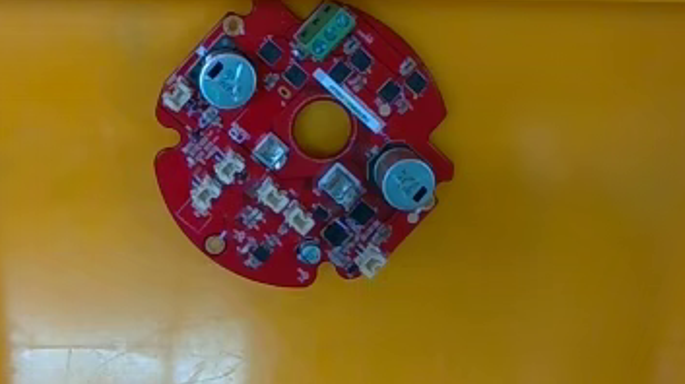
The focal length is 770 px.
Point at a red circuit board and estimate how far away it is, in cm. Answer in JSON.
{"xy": [214, 181], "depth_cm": 23.5}
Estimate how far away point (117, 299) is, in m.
0.26
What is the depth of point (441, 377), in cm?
27.9
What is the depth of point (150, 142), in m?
0.24
